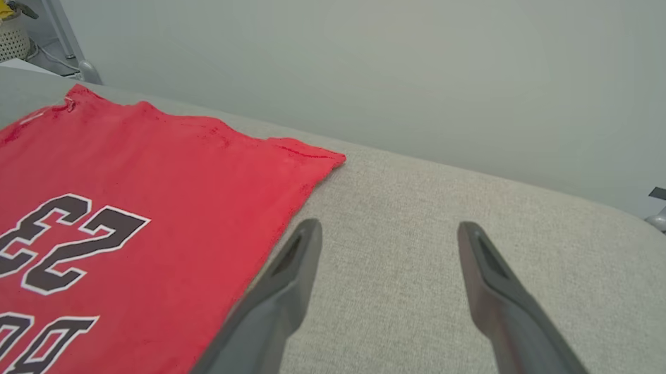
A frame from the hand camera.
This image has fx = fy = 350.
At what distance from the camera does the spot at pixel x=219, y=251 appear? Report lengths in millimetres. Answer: 279 millimetres
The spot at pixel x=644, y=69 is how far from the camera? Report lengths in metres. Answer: 0.398 metres
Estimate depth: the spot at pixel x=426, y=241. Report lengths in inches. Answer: 11.6 inches
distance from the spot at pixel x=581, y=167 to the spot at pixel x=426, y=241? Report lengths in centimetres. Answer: 39.1 centimetres
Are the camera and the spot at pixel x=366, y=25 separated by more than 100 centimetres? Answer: no
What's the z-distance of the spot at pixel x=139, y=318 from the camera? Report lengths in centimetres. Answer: 23.9 centimetres
